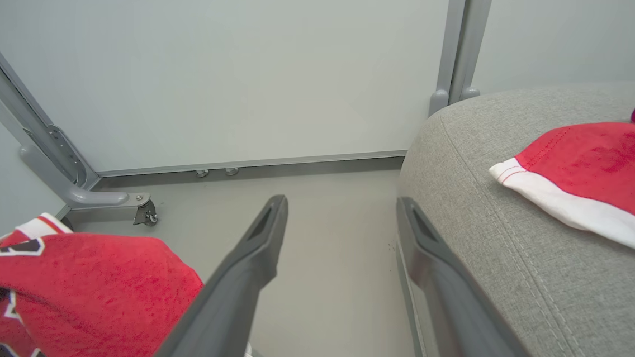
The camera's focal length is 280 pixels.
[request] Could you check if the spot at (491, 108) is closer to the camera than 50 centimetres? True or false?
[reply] True.
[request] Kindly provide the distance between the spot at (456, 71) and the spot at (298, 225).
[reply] About 52.4 centimetres.
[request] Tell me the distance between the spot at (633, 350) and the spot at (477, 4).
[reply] 62.2 centimetres or so.
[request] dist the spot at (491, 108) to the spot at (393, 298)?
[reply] Roughly 37.9 centimetres in a straight line.
